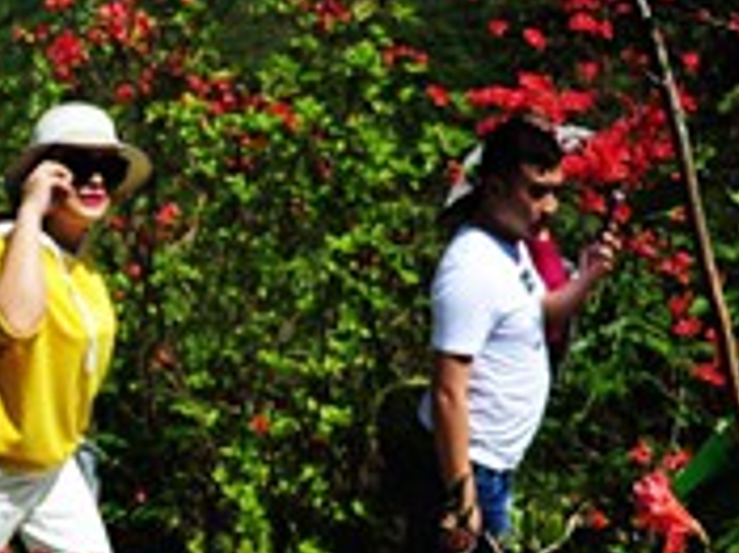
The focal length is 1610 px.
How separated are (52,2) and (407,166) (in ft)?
7.18

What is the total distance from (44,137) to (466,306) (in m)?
0.97

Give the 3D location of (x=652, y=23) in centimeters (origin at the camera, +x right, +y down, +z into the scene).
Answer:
(22, -20, 133)

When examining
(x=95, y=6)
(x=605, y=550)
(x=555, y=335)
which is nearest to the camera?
(x=605, y=550)

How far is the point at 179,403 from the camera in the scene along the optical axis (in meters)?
4.56

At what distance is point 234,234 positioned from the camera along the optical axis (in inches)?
192

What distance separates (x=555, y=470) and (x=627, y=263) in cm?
78

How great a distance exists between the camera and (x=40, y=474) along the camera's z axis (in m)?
3.28

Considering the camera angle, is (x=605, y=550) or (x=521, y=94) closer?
(x=605, y=550)

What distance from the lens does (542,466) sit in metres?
5.00

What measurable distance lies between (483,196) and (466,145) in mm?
1705

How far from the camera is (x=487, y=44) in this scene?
8.66 metres

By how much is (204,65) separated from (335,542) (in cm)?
204

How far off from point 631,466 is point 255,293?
1.18 meters

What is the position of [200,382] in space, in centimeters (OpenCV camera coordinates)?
(-48, 30, 453)

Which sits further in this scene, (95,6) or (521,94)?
(95,6)

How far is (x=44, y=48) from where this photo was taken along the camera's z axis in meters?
6.21

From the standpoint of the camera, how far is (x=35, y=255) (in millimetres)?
3117

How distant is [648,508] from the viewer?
1.35 metres

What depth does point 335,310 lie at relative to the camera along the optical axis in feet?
16.1

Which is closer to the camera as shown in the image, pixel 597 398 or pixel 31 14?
pixel 597 398

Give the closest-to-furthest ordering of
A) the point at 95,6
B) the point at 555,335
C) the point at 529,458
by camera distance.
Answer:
the point at 555,335 < the point at 529,458 < the point at 95,6

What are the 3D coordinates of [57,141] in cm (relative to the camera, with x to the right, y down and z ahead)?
(-67, -29, 338)
